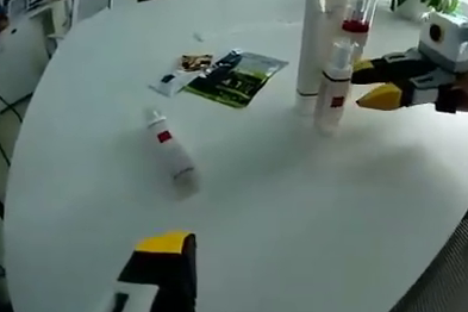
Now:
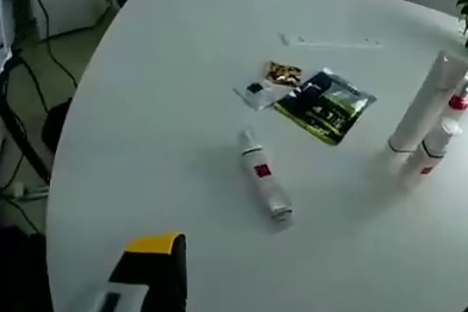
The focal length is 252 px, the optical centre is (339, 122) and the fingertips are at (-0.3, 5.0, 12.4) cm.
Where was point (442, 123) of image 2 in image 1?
[334, 42]
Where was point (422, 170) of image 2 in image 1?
[332, 102]
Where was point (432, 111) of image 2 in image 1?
[323, 36]
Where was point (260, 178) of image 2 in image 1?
[162, 145]
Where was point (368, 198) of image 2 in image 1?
[282, 147]
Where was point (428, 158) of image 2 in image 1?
[333, 85]
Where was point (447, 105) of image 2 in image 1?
[339, 28]
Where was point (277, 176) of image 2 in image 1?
[183, 144]
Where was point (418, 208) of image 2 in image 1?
[339, 146]
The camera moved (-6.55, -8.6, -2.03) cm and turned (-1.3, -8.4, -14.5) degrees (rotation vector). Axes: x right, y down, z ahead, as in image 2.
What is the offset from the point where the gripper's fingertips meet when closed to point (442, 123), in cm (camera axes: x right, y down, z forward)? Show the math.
In image 1: (334, 42)
Lens distortion: small
Without the rotation = (334, 42) rotated by (1.3, 8.4, 14.5) degrees = (392, 41)
Shift in y = 41 - 123 = -82 px
Pixels from centre = 41 - 122 = -81 px
Depth = (focal length * move down - pixels from centre * move ahead) / shift = (252 * (-8.6) - (-81) * (-2.03)) / (-82) = (-2167.2 - 164.43) / (-82) = -2331.63 / (-82) = 28.4 cm
Right of the camera ≈ 12.3 cm
Down from the camera ≈ 0.1 cm
From the fingertips = (right, down, depth) - fingertips = (12.3, 0.1, 28.4) - (-0.3, 5.0, 12.4) = (12.6, -4.9, 16.0) cm
Would closing now pinch that exact spot? no
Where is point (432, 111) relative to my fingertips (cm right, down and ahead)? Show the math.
In image 1: (323, 36)
Lens distortion: small
Without the rotation = (323, 36) rotated by (1.3, 8.4, 14.5) degrees = (383, 32)
Shift in y = 32 - 111 = -79 px
Pixels from centre = 32 - 122 = -90 px
Depth = (focal length * move down - pixels from centre * move ahead) / shift = (252 * (-8.6) - (-90) * (-2.03)) / (-79) = (-2167.2 - 182.7) / (-79) = -2349.9 / (-79) = 29.7 cm
Right of the camera ≈ 11.6 cm
Down from the camera ≈ -1.4 cm
From the fingertips = (right, down, depth) - fingertips = (11.6, -1.4, 29.7) - (-0.3, 5.0, 12.4) = (11.9, -6.4, 17.3) cm
Would closing now pinch that exact spot? no
